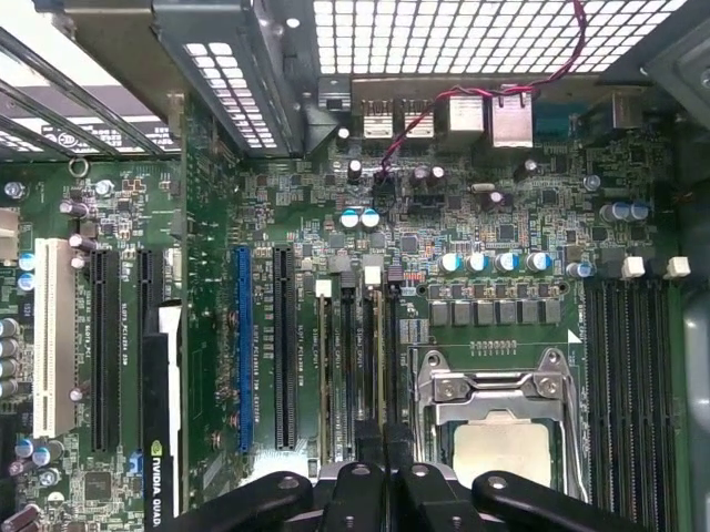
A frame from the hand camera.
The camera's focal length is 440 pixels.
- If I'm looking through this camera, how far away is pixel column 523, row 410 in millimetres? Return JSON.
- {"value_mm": 196}
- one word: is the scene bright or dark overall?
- bright
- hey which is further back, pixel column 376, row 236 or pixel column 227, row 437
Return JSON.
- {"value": "pixel column 376, row 236"}
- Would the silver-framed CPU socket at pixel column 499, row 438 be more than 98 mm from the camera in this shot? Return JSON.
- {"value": true}
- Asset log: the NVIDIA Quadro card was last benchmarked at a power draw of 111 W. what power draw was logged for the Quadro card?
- The Quadro card's logged power draw was 111 W.
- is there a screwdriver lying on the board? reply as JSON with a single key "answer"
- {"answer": "no"}
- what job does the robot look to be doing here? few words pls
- working on a computer's motherboard
